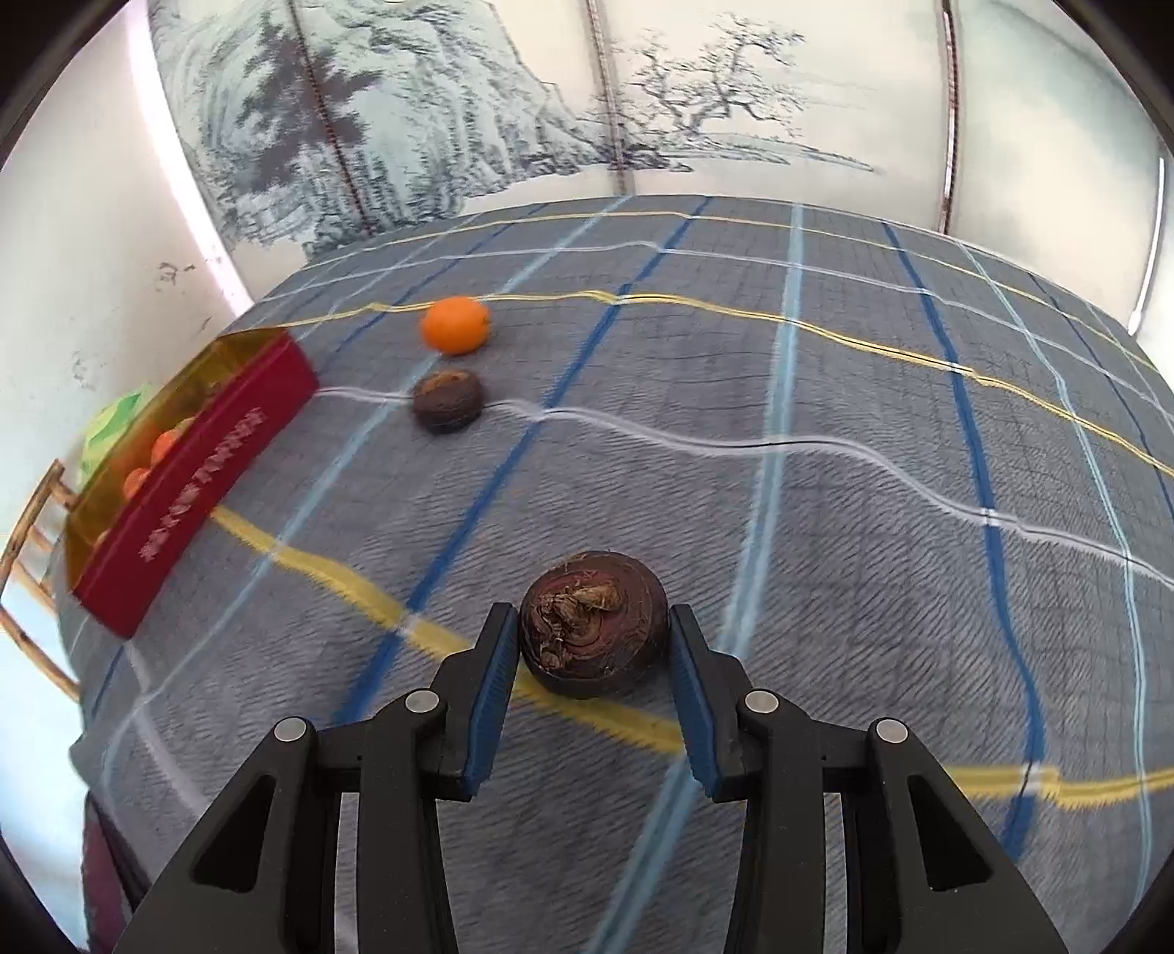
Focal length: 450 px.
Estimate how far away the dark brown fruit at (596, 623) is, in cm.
11.6
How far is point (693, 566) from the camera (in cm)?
14.4
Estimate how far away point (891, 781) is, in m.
0.050
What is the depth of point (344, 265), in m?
0.521
